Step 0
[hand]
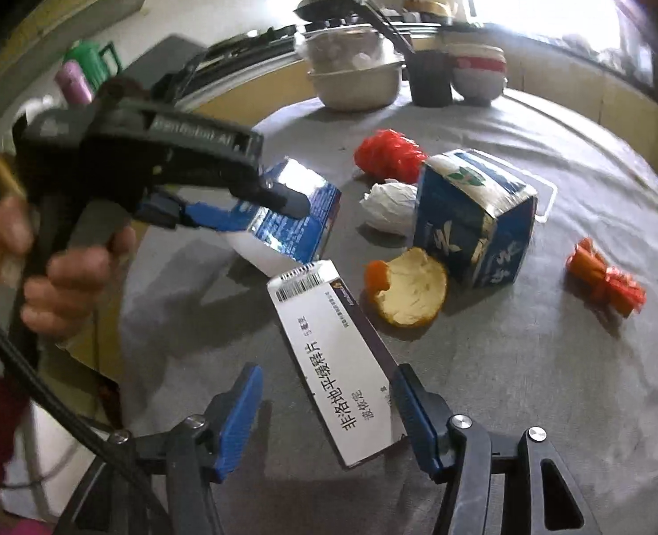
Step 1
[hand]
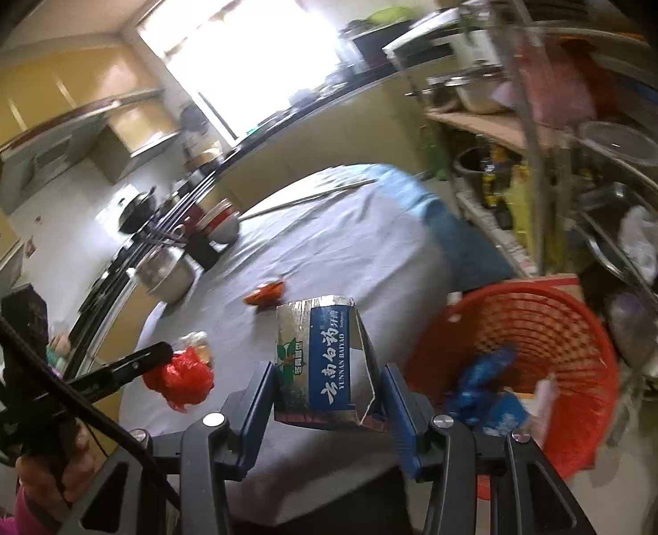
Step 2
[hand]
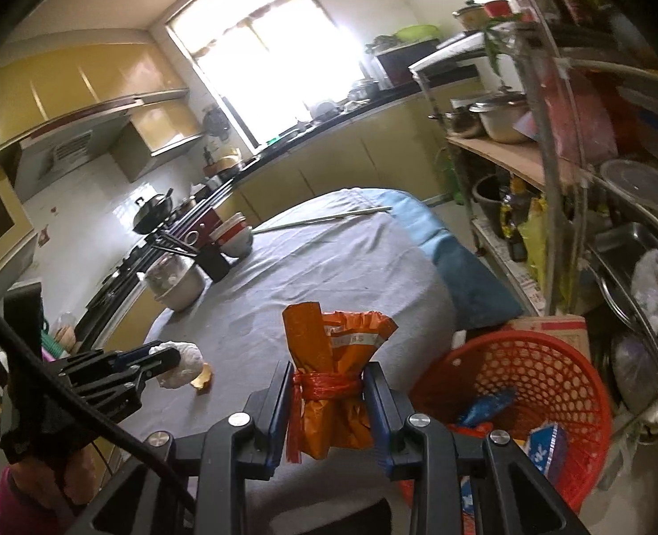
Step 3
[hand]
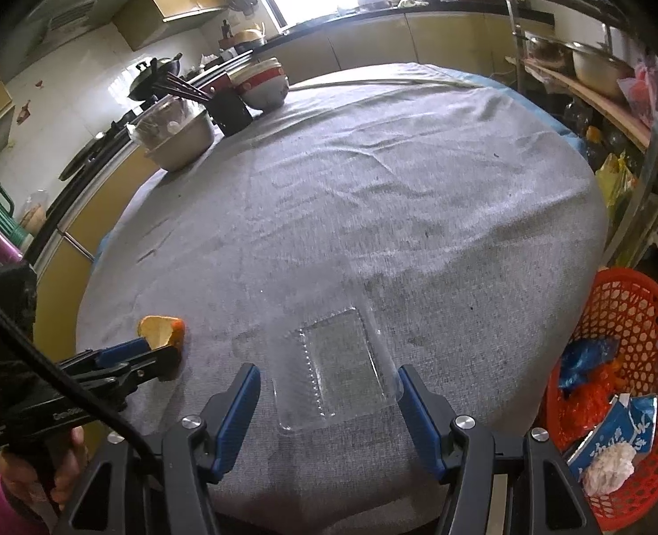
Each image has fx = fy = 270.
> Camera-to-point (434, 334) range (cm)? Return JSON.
{"answer_cm": 14.3}
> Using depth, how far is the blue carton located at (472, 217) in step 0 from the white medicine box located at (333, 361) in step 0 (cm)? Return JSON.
{"answer_cm": 10.4}
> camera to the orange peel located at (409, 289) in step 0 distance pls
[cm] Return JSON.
{"answer_cm": 14.8}
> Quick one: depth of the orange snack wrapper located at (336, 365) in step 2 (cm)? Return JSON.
{"answer_cm": 11.2}
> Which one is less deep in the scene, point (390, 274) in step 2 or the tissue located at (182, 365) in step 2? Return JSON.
{"answer": "tissue located at (182, 365) in step 2"}
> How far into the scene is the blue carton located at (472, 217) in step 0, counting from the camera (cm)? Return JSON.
{"answer_cm": 12.0}
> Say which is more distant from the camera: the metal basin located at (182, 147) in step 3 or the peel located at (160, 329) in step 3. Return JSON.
{"answer": "metal basin"}
